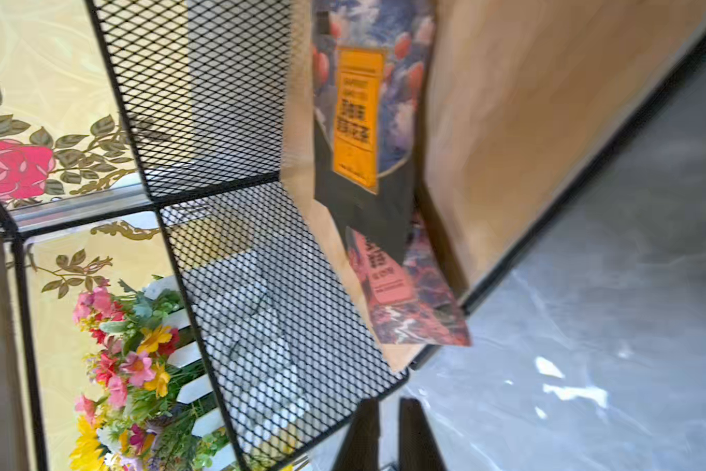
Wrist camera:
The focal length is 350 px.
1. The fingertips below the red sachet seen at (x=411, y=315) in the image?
Yes.
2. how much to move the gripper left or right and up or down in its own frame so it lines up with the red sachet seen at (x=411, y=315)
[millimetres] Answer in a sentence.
The in-plane displacement from the gripper axis to the red sachet seen at (x=411, y=315) amounts to 14 millimetres to the right and 23 millimetres down.
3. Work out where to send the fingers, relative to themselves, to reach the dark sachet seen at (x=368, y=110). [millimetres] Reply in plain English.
Should be 5 millimetres to the left, 61 millimetres up and 80 millimetres forward.
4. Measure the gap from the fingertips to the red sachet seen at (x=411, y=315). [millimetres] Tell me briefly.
Approximately 70 millimetres.
